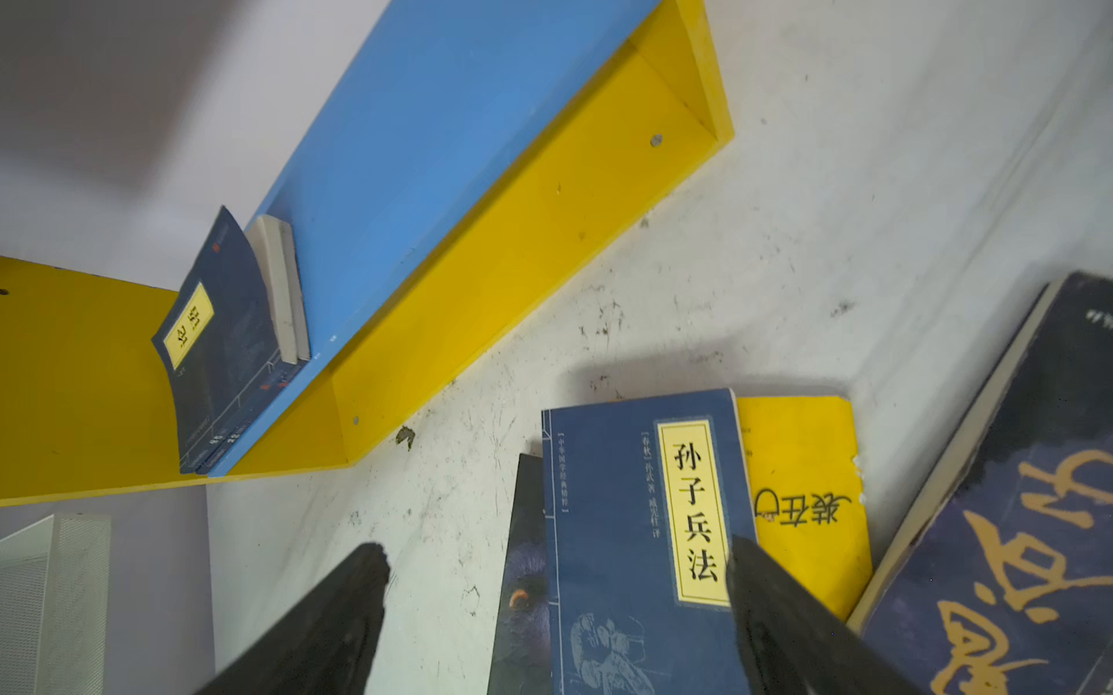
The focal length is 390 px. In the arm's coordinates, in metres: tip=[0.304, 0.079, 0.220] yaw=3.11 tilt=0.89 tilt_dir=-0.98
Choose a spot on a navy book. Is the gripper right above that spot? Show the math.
Navy book: pixel (647, 488)
Going straight down, the gripper lands at: (708, 484)
Offset right in the image: about -0.036 m
Offset up in the image: about -0.005 m
Image right, in the arm's axes = (cos(yaw), sin(yaw)) = (cos(3.11), sin(3.11)) = (-1.000, 0.032)
Image up, in the arm's axes = (-sin(yaw), cos(yaw)) = (-0.032, -1.000)
Move = offset right * image right + offset up * image up = -0.036 * (-1.000, 0.032) + (-0.005) * (-0.032, -1.000) = (0.036, 0.004) m
Target = tip + move = (0.304, 0.079) + (0.036, 0.004) = (0.340, 0.083) m
Distance to move = sqrt(0.036^2 + 0.004^2) = 0.036 m
Lined up (within 0.02 m)? 0.036 >= 0.02, so no
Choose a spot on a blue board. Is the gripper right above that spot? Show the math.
Blue board: pixel (461, 76)
Going straight down, the gripper lands at: (708, 484)
Offset right in the image: about -0.098 m
Offset up in the image: about 0.224 m
Image right, in the arm's axes = (cos(yaw), sin(yaw)) = (cos(3.11), sin(3.11)) = (-1.000, 0.032)
Image up, in the arm's axes = (-sin(yaw), cos(yaw)) = (-0.032, -1.000)
Move = offset right * image right + offset up * image up = -0.098 * (-1.000, 0.032) + 0.224 * (-0.032, -1.000) = (0.091, -0.227) m
Target = tip + move = (0.304, 0.079) + (0.091, -0.227) = (0.395, -0.148) m
Distance to move = sqrt(0.091^2 + (-0.227)^2) = 0.245 m
Lined up (within 0.02 m)? 0.245 >= 0.02, so no
